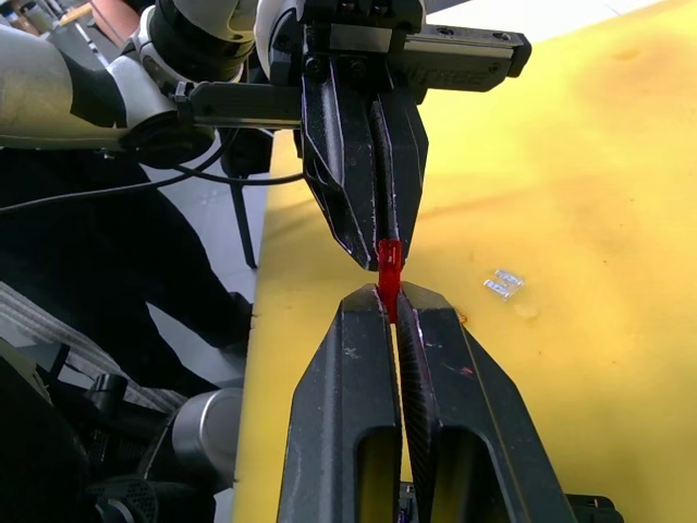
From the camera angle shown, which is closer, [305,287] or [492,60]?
[492,60]

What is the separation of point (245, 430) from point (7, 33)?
25.9cm

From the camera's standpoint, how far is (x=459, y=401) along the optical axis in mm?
61

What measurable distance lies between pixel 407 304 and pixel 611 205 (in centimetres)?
24.7

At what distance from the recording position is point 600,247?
250mm

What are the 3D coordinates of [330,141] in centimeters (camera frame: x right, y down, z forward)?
(-0.4, -3.2, 11.2)

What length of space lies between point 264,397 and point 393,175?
0.682 ft

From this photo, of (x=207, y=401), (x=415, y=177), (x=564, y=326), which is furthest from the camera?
(x=207, y=401)

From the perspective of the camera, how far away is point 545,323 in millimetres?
235

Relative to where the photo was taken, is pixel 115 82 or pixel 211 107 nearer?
pixel 211 107

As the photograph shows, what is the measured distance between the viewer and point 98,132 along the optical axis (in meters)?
0.260

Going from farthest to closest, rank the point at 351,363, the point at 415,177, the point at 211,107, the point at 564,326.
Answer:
the point at 564,326 > the point at 211,107 > the point at 415,177 > the point at 351,363

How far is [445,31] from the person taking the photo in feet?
0.463

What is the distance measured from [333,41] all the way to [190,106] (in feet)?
0.194

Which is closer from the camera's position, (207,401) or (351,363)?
(351,363)

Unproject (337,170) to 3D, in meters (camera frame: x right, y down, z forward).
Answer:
(-0.002, -0.023, 0.106)

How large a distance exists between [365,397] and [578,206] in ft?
0.871

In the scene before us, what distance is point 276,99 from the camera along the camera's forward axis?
0.135 meters

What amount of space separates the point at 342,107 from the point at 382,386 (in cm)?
8.2

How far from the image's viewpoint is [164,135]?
0.905 ft

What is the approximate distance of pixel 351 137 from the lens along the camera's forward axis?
0.361 ft

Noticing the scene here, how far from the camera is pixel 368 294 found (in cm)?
8.5

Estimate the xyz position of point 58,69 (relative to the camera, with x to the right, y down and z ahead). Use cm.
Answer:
(-16.3, -10.9, 23.6)
